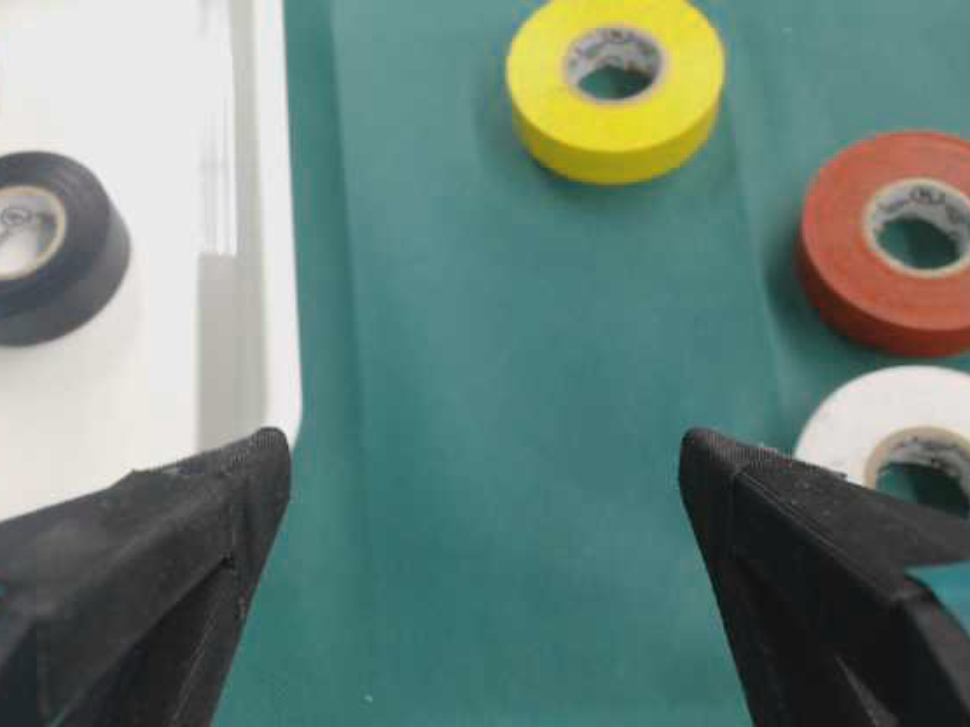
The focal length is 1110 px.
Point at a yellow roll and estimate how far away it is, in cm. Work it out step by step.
Pixel: (595, 140)
Edges: (509, 92), (719, 92)
Size in the image = 719 - 509 = 210 px
Actual size ~ 7.1 cm
Distance from the camera = focal length * actual size / size in the image = 1110 * 7.1 / 210 = 37.5 cm
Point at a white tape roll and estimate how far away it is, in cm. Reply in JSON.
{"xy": [935, 418], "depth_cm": 31.8}
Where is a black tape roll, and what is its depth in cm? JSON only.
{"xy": [32, 196], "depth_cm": 37.9}
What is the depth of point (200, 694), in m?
0.132
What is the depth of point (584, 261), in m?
0.373
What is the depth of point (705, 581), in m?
0.324
